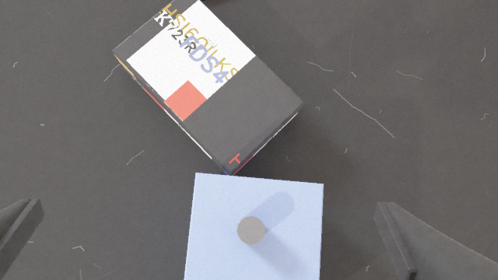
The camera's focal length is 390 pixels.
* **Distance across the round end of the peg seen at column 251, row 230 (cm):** 1
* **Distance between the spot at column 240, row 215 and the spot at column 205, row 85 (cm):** 8
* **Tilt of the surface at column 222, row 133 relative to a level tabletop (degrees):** 0
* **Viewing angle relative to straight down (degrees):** 12
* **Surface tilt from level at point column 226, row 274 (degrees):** 0
